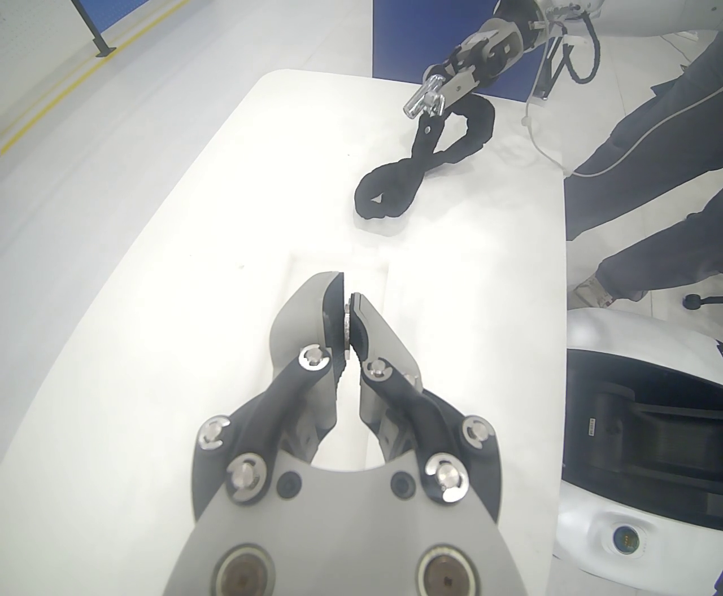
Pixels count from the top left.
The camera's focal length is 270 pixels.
What margin of depth does the white foam tray at x=371, y=272 have over the thin metal key at x=347, y=329? In millimetres, please.
~242 mm

What depth does the camera see the surface at x=164, y=90 at? In millimetres, please.
~1793 mm

In the actual world, the thin metal key at x=347, y=329 is how far from the white foam tray at x=371, y=272? In millimetres, please.
~248 mm

